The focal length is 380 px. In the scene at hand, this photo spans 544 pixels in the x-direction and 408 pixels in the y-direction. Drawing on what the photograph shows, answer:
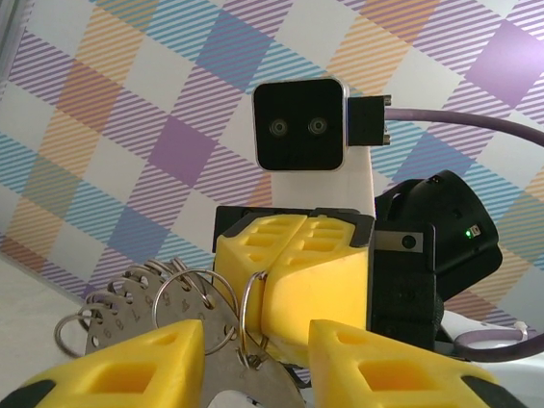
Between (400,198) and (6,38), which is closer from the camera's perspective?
(400,198)

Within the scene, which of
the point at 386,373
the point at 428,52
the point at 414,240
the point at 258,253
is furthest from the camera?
the point at 428,52

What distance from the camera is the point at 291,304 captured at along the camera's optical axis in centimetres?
9.8

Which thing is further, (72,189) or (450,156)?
(72,189)

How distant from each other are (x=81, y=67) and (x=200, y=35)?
0.202m

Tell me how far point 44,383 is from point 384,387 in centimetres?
6.2

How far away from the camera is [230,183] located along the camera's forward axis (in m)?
0.615

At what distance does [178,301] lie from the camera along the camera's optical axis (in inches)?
4.88

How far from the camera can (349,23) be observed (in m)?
0.535

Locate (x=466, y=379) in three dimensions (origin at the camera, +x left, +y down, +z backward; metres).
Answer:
(-0.033, 0.029, -0.065)

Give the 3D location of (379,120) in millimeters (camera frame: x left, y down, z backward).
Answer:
(-47, -36, -165)

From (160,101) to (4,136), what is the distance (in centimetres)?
28.8

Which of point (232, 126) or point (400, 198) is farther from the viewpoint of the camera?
point (232, 126)

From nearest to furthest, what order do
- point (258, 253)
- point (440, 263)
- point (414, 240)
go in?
1. point (258, 253)
2. point (414, 240)
3. point (440, 263)

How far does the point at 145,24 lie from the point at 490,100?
519mm

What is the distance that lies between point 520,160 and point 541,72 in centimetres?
12.4

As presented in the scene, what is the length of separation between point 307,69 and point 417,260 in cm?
44.7

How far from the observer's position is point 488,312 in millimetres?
646

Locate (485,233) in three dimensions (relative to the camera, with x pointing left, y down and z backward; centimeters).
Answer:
(-12.5, 1.7, -22.7)

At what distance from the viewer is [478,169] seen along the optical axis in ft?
1.907

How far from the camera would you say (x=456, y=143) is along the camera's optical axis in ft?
1.877

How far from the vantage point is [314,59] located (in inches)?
21.76

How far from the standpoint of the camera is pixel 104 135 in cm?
60.8
